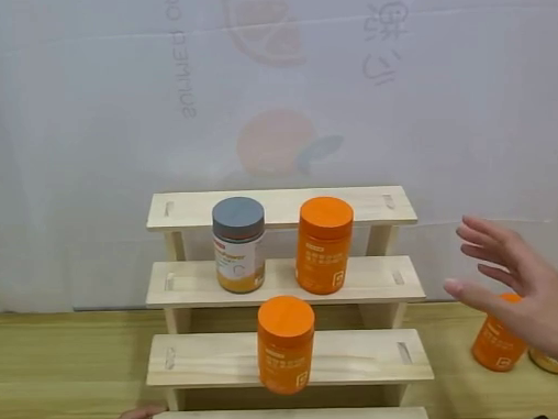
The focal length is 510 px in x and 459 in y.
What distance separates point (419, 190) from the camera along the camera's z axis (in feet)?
2.21

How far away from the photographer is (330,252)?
517mm

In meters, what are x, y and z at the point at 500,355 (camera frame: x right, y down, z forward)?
(0.269, 0.199, 0.666)

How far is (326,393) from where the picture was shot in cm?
61.6

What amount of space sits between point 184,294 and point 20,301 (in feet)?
1.08

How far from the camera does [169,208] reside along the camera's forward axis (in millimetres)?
583

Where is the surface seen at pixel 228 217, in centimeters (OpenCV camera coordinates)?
(-5.0, 0.9, 50.4)

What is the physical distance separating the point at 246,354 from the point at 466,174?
36.1 centimetres

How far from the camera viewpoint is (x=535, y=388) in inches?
26.09

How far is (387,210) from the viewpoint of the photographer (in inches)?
23.14

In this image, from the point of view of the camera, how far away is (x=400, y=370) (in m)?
0.55

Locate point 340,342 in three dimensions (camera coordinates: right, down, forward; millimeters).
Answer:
(67, 163, 580)

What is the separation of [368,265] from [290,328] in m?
0.17

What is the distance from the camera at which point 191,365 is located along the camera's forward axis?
0.55m

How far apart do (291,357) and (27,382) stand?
0.39 metres

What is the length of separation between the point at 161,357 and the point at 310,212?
24.2 cm

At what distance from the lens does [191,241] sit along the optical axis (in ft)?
2.20

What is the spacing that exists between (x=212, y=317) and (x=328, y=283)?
26.7 cm
